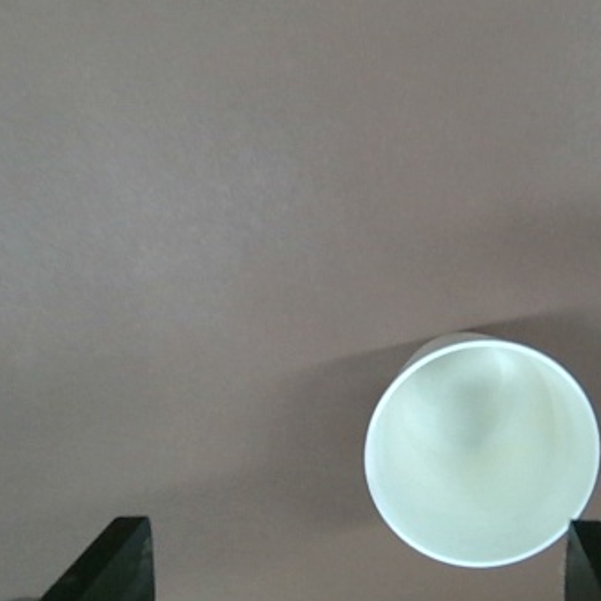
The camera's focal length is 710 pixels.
What lateral offset do the fingertips have to make up to be aligned with the cup at (x=483, y=431) in centimetres? No need to be exact.
Answer: 5 centimeters to the right
How far forward until the jaws are level with the cup at (x=483, y=431) in centimetres? No need to be exact.
Answer: 15 centimeters
